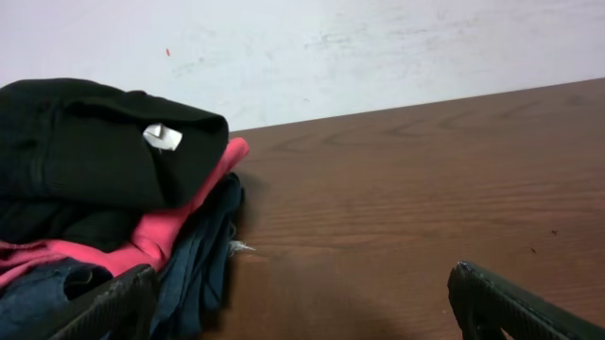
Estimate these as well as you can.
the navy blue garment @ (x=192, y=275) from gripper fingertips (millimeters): 184
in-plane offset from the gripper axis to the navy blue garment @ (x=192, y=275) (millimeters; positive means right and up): -91, -113
